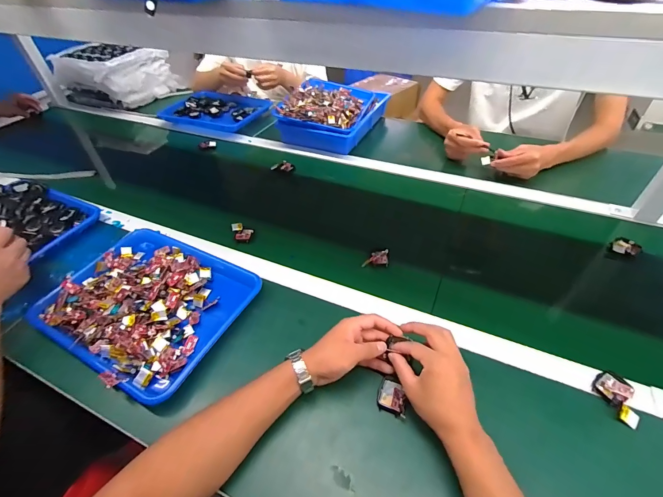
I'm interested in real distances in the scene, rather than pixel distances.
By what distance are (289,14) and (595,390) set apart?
58.9cm

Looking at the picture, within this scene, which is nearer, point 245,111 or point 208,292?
point 208,292

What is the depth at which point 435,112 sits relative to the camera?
37.27 inches

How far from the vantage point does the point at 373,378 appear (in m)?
0.465

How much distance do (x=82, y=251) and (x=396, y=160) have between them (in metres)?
0.894

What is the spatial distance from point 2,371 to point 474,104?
1246 millimetres

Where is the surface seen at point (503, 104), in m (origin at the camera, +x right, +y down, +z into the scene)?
(0.501, -0.421, 0.954)

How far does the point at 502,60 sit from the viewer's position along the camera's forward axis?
0.297 m

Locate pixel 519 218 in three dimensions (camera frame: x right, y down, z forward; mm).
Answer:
(658, -106, 1142)

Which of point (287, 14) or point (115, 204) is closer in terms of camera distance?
point (287, 14)

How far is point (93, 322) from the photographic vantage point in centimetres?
52.6

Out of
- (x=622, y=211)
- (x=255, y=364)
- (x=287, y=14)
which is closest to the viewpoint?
(x=287, y=14)

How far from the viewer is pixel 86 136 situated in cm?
132.8

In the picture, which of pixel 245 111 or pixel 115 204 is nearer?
pixel 245 111

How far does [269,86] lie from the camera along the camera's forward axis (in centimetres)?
107.7

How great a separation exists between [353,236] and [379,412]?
49.8 cm

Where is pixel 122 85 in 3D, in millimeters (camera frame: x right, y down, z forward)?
(-702, -548, 1095)

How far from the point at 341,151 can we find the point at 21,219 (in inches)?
28.94

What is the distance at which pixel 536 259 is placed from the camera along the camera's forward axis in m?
1.140

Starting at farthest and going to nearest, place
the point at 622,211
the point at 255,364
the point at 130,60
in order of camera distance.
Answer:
1. the point at 130,60
2. the point at 622,211
3. the point at 255,364

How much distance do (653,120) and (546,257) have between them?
166.8 cm

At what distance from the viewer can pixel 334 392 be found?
460 mm

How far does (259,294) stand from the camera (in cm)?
55.9
